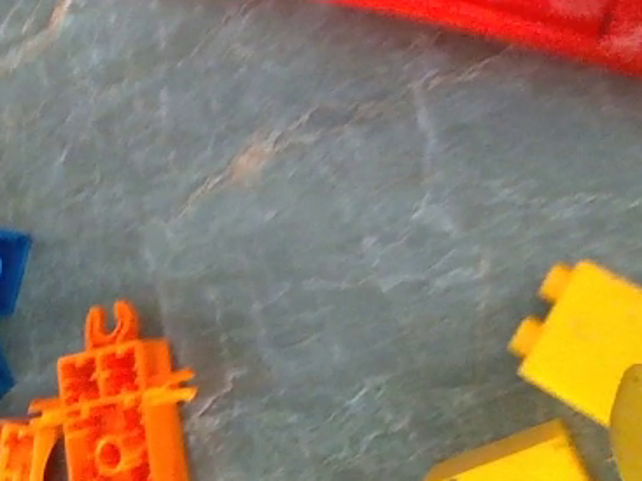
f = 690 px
Horizontally in the image, is the yellow bricks on the left or the right of the orange plate located at [123, 436]?
right
Gripper should back off from the orange plate located at [123, 436]. Down or up in the image?
up
Vertical direction only, in the image: which way is the yellow bricks from the orange plate located at [123, 436], up or down?
up
